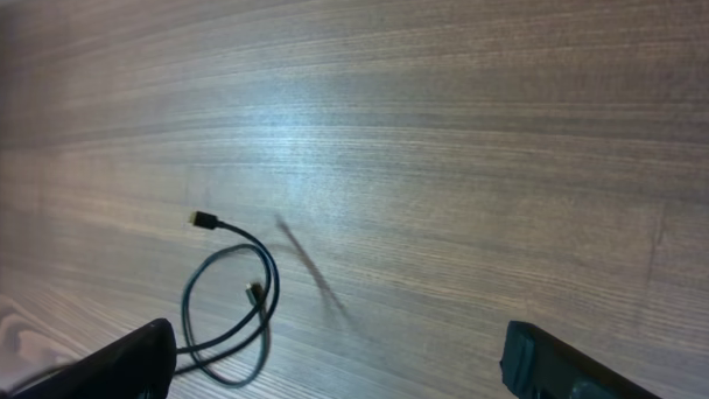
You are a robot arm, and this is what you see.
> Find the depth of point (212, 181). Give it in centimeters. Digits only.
46.2
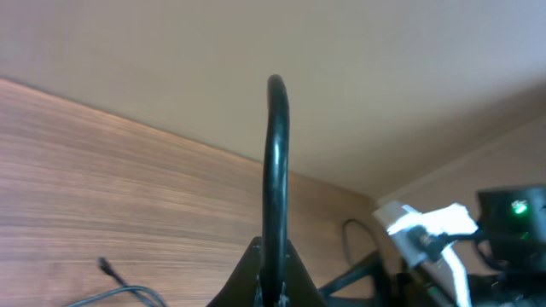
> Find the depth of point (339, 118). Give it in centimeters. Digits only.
66.2
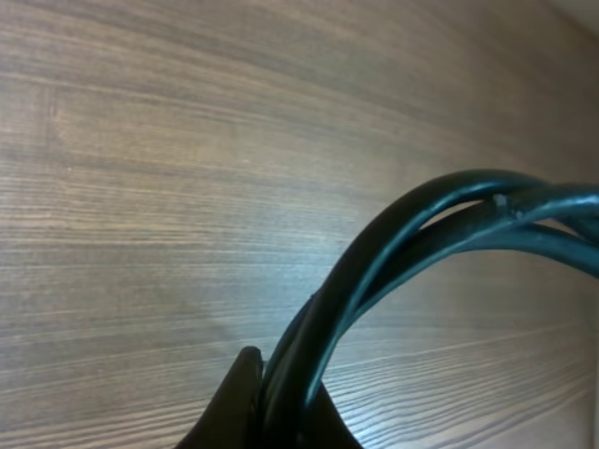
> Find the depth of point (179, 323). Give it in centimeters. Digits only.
30.7
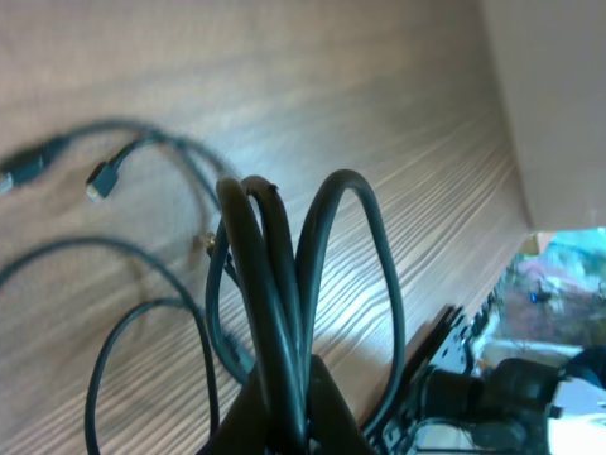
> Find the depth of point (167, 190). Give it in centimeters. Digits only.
31.4
